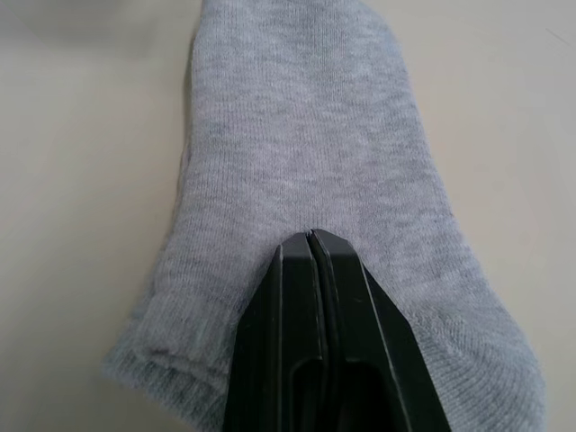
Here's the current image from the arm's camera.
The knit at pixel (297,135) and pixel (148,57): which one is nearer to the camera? the knit at pixel (297,135)
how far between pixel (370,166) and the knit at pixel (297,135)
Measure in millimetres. 25 mm
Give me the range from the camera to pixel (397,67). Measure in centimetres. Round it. 13 cm
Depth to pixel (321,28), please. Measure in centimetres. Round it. 13 cm
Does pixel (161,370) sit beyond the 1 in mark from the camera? yep
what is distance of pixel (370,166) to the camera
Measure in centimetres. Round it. 11 cm
